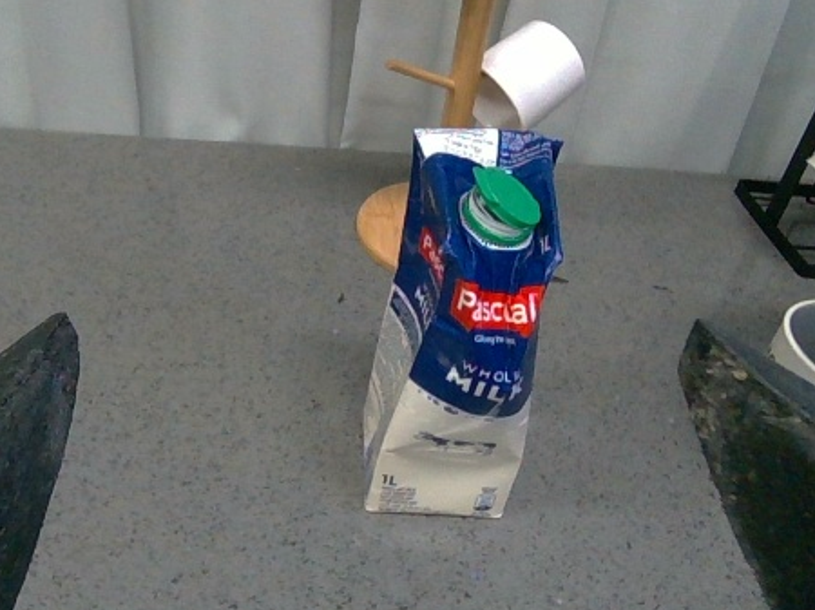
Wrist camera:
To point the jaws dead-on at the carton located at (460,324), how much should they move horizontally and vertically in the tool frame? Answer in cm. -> Aligning the claw with the carton located at (460,324) in the end effector's frame takes 5.2 centimetres right and 11.8 centimetres down.
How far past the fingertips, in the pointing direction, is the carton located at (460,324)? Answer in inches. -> 5.9 inches along the approach axis.
